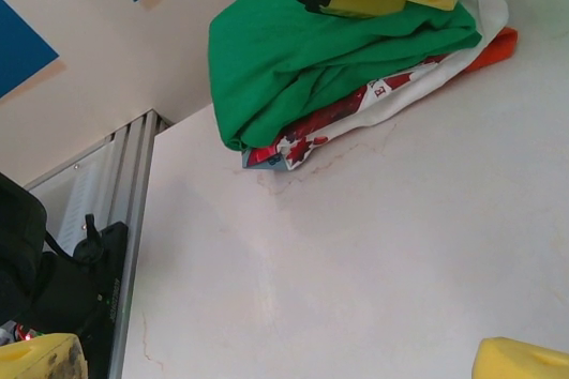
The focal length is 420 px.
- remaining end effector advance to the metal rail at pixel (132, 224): 31.9 centimeters.
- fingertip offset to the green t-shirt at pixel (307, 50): Right 2.0 centimeters, up 3.7 centimeters, forward 24.1 centimeters.
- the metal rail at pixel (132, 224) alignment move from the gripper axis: Left 15.3 centimeters, down 14.6 centimeters.
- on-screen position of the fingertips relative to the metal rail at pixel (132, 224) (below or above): Below.
